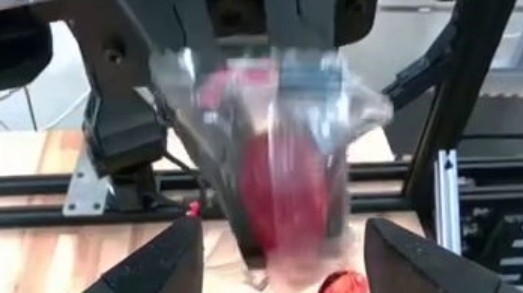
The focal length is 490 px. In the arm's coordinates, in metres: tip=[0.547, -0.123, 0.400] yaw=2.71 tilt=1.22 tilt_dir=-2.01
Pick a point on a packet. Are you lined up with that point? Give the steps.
Packet: at (283, 172)
Spot straight below the gripper: (286, 238)
Gap right in the picture ≈ -0.005 m
Gap up in the picture ≈ -0.016 m (as if seen from straight overhead; perspective puts the point's pixel above the landing spot)
Picture right, in the arm's axes = (cos(yaw), sin(yaw)) = (cos(2.71), sin(2.71)) = (-0.908, 0.418)
Picture up, in the arm's axes = (-sin(yaw), cos(yaw)) = (-0.418, -0.908)
Move = gap right * picture right + gap up * picture up = -0.005 * (-0.908, 0.418) + (-0.016) * (-0.418, -0.908) = (0.011, 0.012) m
Goal = tip + move = (0.547, -0.123) + (0.011, 0.012) = (0.558, -0.111) m
Length of the move = sqrt(0.011^2 + 0.012^2) = 0.016 m
Lined up (within 0.02 m)? 0.016 < 0.02, so yes
